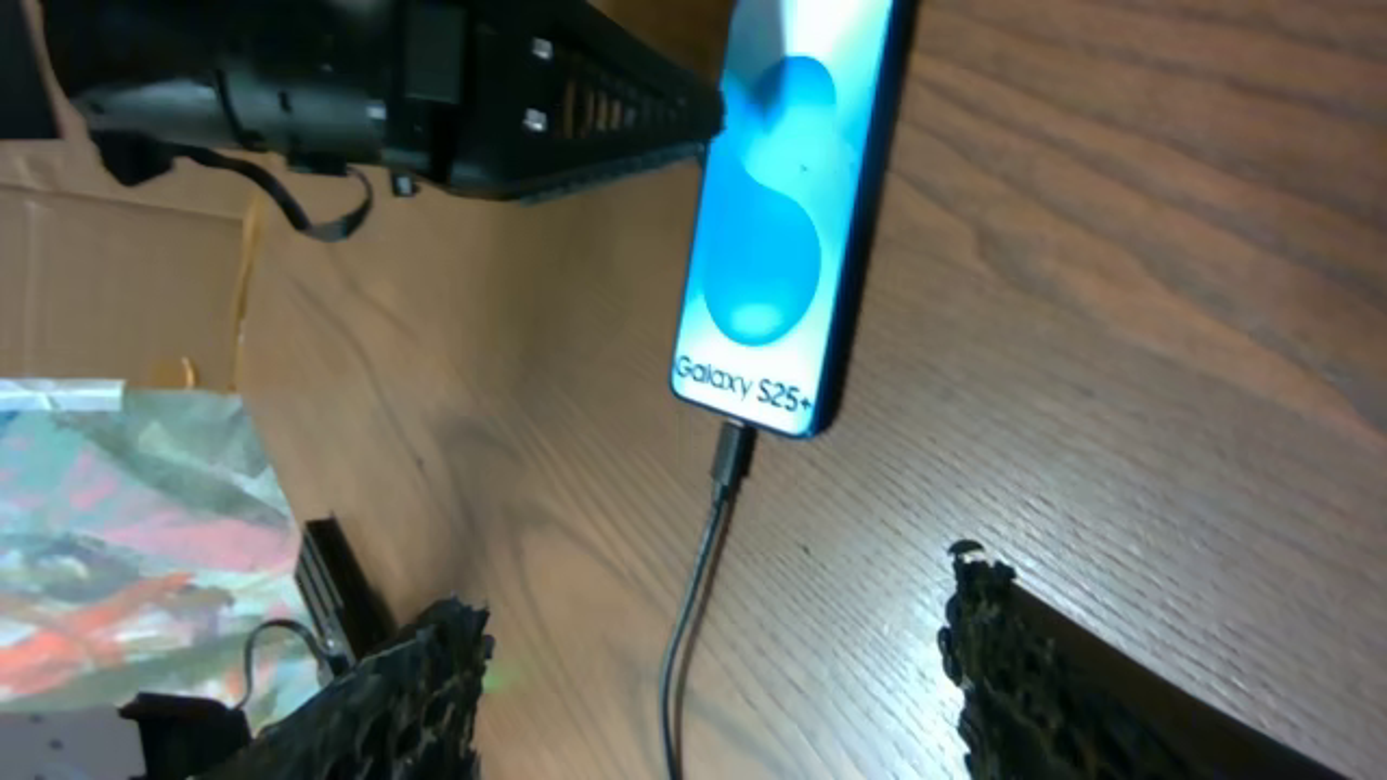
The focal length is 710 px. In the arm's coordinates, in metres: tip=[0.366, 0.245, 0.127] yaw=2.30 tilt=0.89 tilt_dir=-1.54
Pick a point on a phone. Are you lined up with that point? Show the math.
Phone: pixel (815, 50)
Spot straight below the gripper: (1031, 548)
Error right in the picture ~ -0.056 m
Error up in the picture ~ 0.160 m
Picture right, in the arm's axes = (cos(yaw), sin(yaw)) = (cos(2.30), sin(2.30)) = (-0.666, 0.746)
Picture up, in the arm's axes = (-sin(yaw), cos(yaw)) = (-0.746, -0.666)
Move = error right * picture right + error up * picture up = -0.056 * (-0.666, 0.746) + 0.160 * (-0.746, -0.666) = (-0.082, -0.148) m
Goal = tip + move = (0.366, 0.245) + (-0.082, -0.148) = (0.284, 0.097) m
Length of the move = sqrt((-0.082)**2 + (-0.148)**2) = 0.169 m
Lined up (within 0.02 m)? 0.169 >= 0.02, so no
